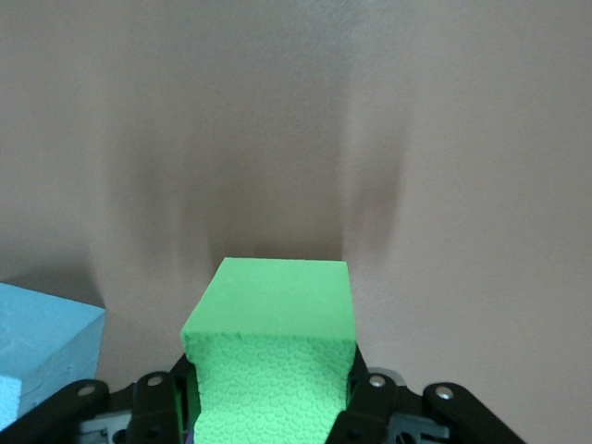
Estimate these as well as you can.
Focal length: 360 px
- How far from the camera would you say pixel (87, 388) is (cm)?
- Somewhere near 10.6 cm.
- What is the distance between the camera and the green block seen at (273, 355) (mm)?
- 119 mm or so.
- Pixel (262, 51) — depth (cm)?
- Pixel (262, 51) sits about 16.4 cm away.
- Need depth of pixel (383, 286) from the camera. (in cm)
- Depth: 18.9 cm.
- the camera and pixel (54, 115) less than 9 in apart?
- yes
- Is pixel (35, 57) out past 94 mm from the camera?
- yes
